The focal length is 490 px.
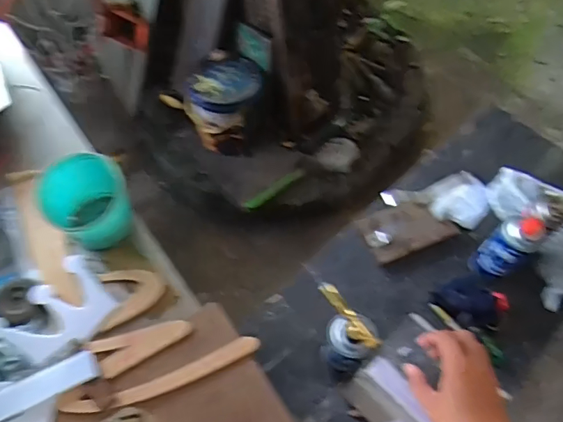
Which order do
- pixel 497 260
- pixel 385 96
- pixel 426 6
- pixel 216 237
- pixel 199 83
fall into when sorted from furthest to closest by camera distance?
1. pixel 426 6
2. pixel 385 96
3. pixel 216 237
4. pixel 199 83
5. pixel 497 260

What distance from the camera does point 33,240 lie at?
0.81m

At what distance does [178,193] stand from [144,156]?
0.930 ft

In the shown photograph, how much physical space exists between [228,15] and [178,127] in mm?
478

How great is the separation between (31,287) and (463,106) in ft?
4.41

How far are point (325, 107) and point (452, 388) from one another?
115.5 centimetres

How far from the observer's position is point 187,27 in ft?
5.27

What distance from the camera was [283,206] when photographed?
1.57 meters

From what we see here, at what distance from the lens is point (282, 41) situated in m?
1.43

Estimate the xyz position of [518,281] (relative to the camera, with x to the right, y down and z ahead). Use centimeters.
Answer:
(45.1, 13.4, 93.3)

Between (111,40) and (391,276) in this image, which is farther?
(111,40)

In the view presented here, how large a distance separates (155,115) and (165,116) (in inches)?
1.62

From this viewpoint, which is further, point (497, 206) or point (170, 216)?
point (170, 216)

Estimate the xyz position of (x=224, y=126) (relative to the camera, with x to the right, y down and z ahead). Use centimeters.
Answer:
(-16.8, -24.8, 143.7)

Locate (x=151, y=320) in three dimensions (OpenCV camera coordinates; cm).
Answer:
(-19.6, 16.6, 74.2)

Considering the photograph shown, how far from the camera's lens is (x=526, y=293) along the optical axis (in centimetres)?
93.3

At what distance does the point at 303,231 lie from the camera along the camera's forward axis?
62.02 inches

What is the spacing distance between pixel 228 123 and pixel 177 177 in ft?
1.25

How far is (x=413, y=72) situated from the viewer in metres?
1.72

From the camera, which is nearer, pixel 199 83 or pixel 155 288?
pixel 155 288

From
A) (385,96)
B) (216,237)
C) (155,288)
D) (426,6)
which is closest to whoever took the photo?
(155,288)

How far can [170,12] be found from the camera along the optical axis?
156.6 centimetres

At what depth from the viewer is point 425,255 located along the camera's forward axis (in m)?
0.98
